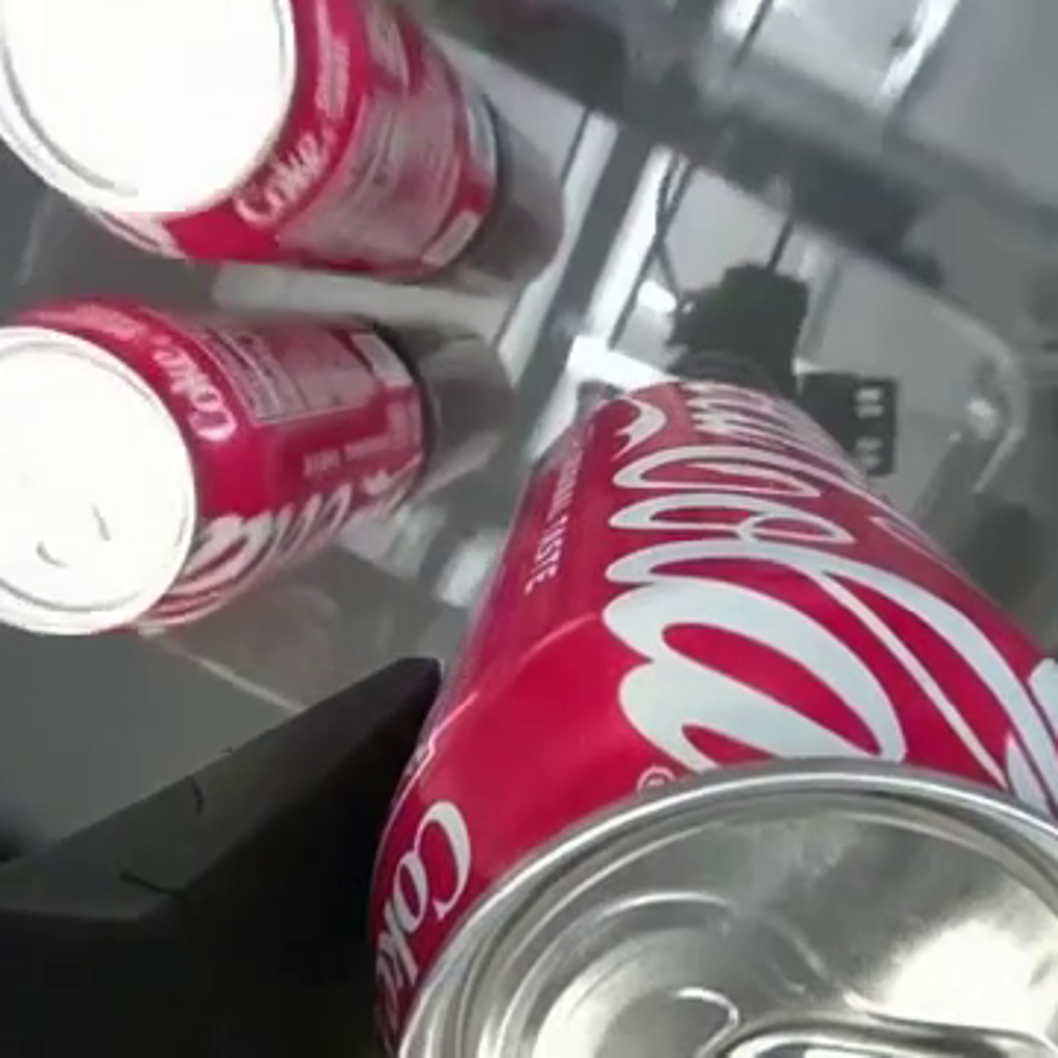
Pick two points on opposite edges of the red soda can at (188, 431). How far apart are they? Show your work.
Physical span ≈ 5.8 cm
Endpoints: (188, 318), (188, 621)
Span in pixels = 621 - 318 = 303 px
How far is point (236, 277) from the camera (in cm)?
28.1
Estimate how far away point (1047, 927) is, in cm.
6.4
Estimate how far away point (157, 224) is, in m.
0.155
